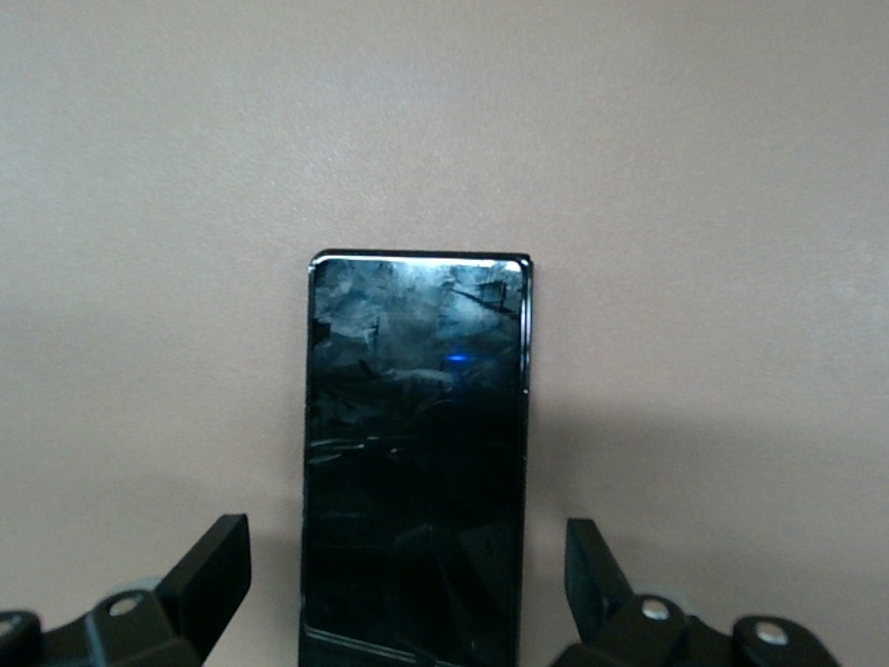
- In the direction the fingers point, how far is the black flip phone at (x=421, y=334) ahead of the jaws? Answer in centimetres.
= 1
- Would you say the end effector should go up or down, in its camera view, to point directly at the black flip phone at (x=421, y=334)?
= up
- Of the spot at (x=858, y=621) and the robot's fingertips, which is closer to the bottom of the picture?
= the spot at (x=858, y=621)
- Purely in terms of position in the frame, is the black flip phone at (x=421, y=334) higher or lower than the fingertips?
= higher
